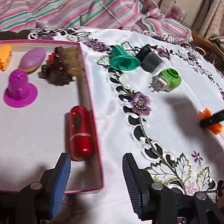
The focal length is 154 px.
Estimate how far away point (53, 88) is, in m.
0.246
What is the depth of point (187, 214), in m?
0.061
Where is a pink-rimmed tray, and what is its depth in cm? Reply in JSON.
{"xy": [20, 184], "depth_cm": 14.5}
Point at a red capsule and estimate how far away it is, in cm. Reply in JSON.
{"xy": [81, 133], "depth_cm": 17.6}
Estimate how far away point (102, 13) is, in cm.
53.4
